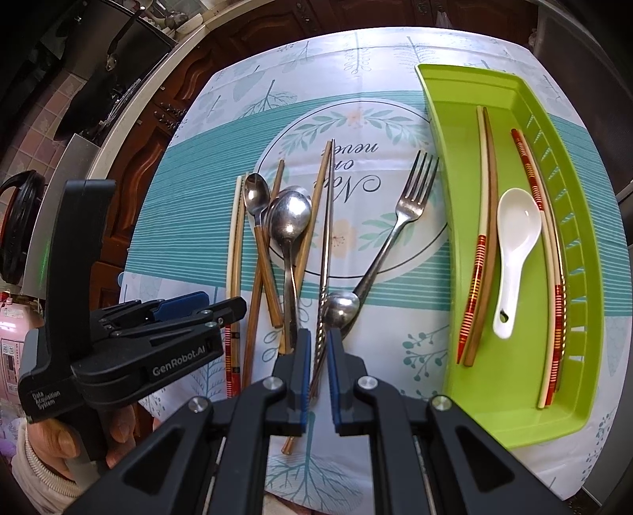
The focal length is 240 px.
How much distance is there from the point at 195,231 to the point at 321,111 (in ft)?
0.65

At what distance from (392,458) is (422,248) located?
0.480 feet

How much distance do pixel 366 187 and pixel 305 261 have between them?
0.08m

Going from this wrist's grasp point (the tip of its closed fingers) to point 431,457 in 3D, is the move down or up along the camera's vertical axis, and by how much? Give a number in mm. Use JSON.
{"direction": "down", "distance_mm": 20}

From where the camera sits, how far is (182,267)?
245 mm

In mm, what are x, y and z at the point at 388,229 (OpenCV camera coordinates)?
(54, -33, 175)

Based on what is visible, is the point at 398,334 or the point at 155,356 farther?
the point at 398,334

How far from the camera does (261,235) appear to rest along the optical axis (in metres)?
0.20

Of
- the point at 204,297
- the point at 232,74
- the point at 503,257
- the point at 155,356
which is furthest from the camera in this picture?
the point at 232,74

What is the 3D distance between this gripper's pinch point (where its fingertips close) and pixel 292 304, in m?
0.06

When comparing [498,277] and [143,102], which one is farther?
[143,102]

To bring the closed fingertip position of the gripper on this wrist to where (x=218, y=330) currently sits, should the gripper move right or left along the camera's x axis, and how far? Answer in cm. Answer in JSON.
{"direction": "left", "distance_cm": 5.3}

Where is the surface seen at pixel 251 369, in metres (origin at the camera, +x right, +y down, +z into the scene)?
(-0.056, 0.081, 0.189)

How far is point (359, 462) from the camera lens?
0.467ft

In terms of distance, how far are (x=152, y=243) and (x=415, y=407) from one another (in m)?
0.35

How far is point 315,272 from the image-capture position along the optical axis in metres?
0.19

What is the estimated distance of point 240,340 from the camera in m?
0.20

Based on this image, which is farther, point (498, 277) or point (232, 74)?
point (232, 74)

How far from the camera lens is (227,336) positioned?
19.6 cm

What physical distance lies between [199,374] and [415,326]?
20.3 centimetres

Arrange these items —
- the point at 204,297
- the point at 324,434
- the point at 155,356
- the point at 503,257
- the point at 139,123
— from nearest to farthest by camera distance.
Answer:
the point at 155,356 → the point at 503,257 → the point at 324,434 → the point at 204,297 → the point at 139,123

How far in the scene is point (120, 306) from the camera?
14.1 cm

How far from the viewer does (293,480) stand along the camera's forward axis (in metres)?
0.15

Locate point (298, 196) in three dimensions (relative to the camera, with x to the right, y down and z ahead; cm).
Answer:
(-1.6, -6.7, 20.3)

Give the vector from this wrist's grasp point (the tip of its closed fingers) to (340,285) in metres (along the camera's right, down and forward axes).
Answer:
(0.016, -0.027, 0.050)

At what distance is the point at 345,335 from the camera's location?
168 millimetres

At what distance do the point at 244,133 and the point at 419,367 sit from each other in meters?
0.32
